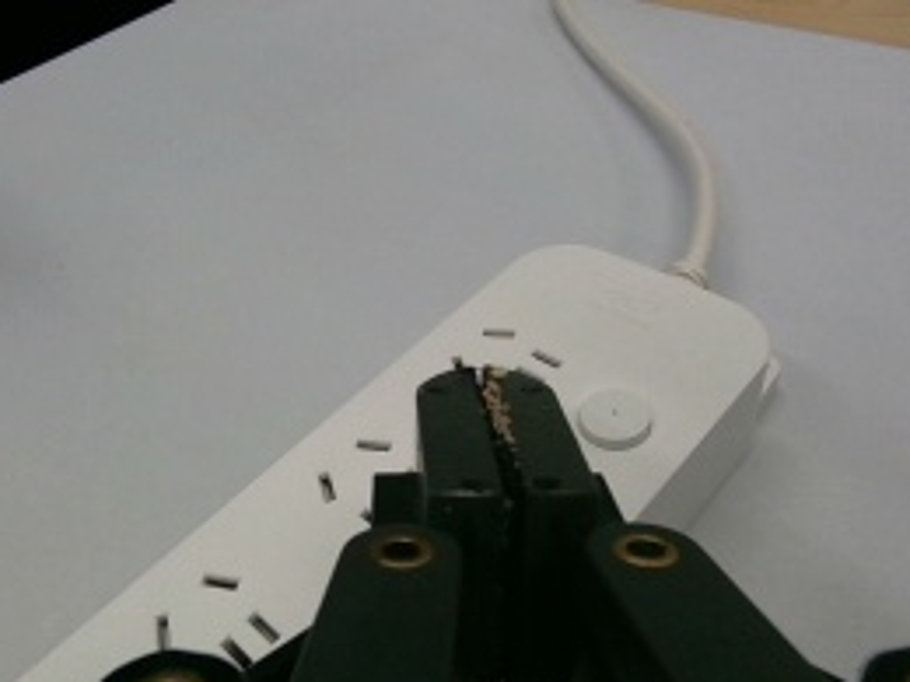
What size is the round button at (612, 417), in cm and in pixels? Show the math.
Actual size ≈ 1.5 cm
Edge pixels: (578, 409), (649, 427)
Size in pixels = sqrt((649 - 578)^2 + (427 - 409)^2) = 73 px
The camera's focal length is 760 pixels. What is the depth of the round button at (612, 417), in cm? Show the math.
Depth = focal length * actual size / size in pixels = 760 * 1.5 / 73 = 15.6 cm
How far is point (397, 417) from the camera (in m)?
0.170
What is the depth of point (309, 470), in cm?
16.3
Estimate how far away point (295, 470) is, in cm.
16.3
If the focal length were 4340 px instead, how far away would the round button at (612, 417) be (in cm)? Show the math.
Depth = focal length * actual size / size in pixels = 4340 * 1.5 / 73 = 89.2 cm
